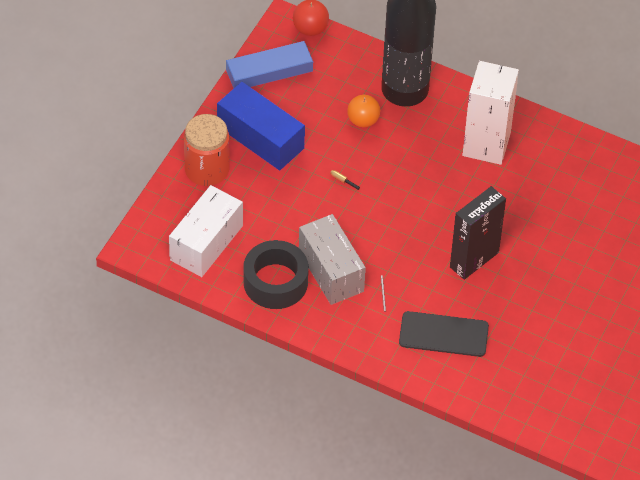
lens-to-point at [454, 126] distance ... 488cm.
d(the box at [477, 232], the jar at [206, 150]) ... 50cm.
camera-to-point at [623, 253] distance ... 473cm.
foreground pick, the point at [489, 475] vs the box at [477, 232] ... The box at [477, 232].
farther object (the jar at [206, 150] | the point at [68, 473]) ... The point at [68, 473].
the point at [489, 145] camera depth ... 480cm.
